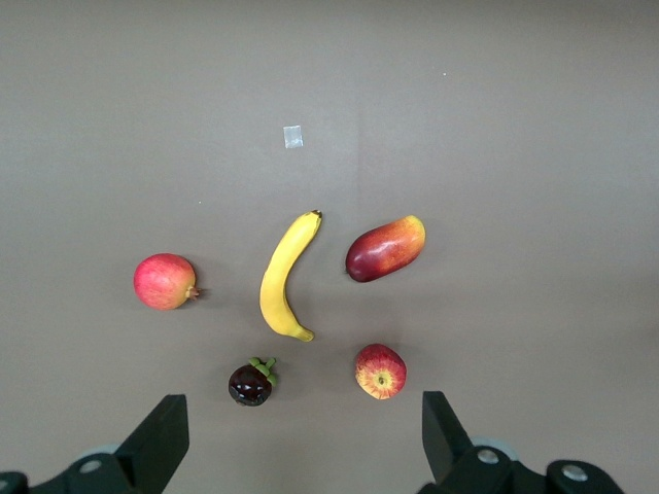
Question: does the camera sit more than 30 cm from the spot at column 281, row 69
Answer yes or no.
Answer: Yes.

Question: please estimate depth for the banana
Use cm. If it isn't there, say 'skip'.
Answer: Approx. 55.2 cm.

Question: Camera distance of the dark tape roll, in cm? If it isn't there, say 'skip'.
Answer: skip

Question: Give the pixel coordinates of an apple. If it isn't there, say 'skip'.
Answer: column 381, row 372

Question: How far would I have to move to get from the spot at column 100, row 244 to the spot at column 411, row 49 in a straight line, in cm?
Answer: Approx. 52.2 cm.

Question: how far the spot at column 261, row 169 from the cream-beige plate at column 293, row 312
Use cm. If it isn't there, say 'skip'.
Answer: skip

